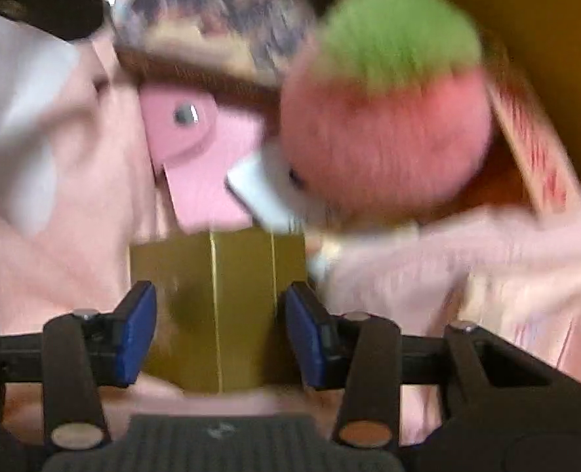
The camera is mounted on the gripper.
Is it the surface at x=271, y=442 or the surface at x=42, y=120 that's closer to the camera?
Answer: surface at x=271, y=442
Checking: how far is the surface at x=285, y=49 from my camera right now? Measure in millimetres. Digits only.
Answer: 191
Could you check which is nearer to the camera, the surface at x=89, y=260 or the surface at x=322, y=52?
Answer: surface at x=322, y=52
